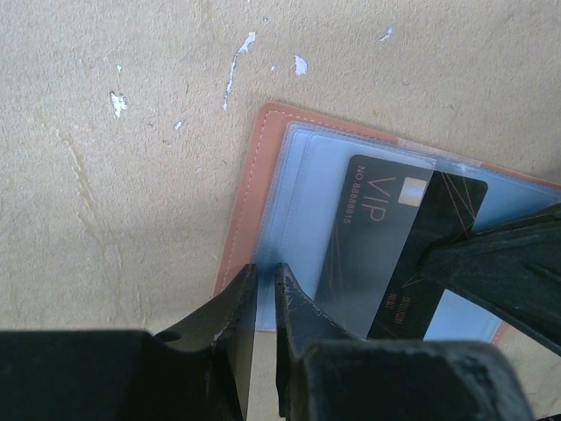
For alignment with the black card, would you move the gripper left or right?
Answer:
right
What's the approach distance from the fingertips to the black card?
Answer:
2.1 cm
